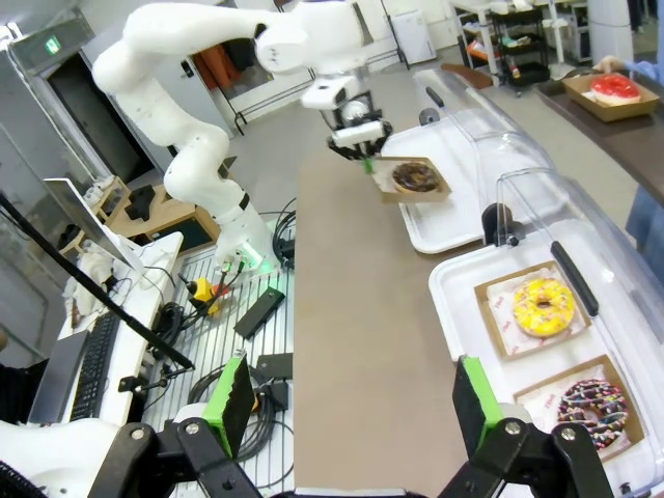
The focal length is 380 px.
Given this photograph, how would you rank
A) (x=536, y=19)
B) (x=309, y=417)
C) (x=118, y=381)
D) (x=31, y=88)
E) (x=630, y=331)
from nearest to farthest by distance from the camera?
(x=630, y=331)
(x=309, y=417)
(x=118, y=381)
(x=536, y=19)
(x=31, y=88)

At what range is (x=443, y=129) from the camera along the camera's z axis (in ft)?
3.024

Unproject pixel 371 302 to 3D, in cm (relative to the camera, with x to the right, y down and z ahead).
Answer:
(6.8, 7.9, 64.8)

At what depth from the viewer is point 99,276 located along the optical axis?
3.701 feet

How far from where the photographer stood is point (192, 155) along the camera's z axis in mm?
815

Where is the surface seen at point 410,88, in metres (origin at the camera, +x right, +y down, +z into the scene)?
(0.736, -1.597, 3.272)

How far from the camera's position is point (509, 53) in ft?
8.228

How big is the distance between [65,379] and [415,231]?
1.126 m

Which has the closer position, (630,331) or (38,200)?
(630,331)

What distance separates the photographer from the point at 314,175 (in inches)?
40.44

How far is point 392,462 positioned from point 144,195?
3.117 metres

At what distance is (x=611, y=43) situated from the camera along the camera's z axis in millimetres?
2053

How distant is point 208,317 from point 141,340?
20.8cm

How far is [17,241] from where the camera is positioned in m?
1.966

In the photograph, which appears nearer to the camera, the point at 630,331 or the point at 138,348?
the point at 630,331

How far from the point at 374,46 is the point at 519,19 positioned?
1.867 metres

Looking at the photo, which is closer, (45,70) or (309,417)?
(309,417)

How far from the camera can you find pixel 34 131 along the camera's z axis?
246.6 cm

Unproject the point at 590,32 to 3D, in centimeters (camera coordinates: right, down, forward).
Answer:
(217.4, -188.9, 220.2)

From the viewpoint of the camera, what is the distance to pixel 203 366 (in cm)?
88.3

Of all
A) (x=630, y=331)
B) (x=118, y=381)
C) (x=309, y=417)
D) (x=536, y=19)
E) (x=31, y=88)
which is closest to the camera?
(x=630, y=331)

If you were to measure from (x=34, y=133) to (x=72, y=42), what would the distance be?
48.00 inches

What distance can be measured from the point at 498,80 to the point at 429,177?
9.299 ft
